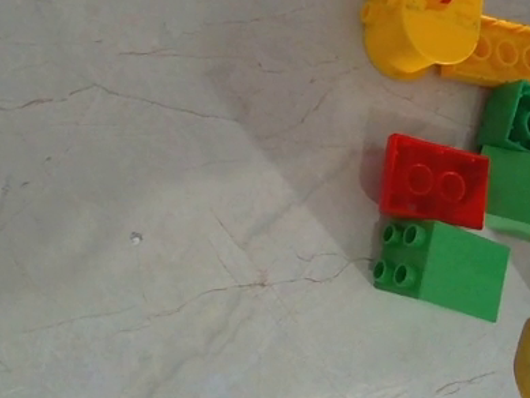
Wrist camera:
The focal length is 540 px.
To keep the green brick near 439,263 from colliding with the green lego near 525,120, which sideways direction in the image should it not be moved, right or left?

right

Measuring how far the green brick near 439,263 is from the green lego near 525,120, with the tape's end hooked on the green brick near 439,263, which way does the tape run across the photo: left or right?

right

